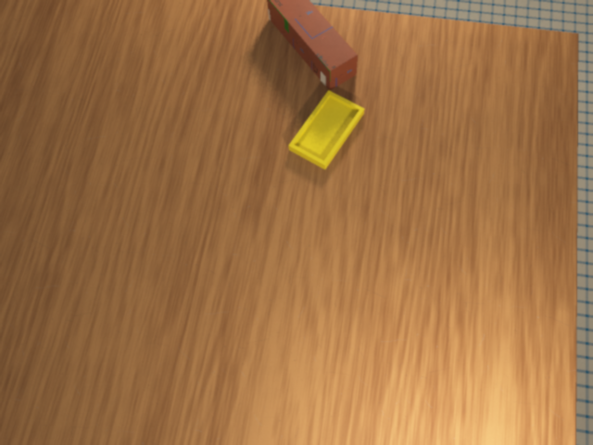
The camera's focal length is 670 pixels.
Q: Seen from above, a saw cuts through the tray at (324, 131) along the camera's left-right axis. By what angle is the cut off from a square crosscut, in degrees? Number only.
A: 37
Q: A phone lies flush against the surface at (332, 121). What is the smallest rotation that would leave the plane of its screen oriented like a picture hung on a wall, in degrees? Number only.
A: 90
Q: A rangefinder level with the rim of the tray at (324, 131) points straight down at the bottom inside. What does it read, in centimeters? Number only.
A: 0.8
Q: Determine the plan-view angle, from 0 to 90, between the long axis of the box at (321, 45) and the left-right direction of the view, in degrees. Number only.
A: 56
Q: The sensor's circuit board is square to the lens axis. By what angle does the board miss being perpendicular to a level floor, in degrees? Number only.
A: 67
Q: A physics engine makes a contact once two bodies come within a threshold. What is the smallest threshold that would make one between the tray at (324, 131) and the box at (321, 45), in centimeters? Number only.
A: 0.8
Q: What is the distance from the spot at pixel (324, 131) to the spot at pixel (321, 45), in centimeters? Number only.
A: 13.1
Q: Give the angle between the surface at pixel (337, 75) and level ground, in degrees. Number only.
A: 90
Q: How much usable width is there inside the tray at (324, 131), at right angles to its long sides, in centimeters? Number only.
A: 5.3
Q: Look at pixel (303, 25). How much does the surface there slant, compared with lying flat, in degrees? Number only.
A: 0
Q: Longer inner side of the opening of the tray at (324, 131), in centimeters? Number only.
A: 10.3
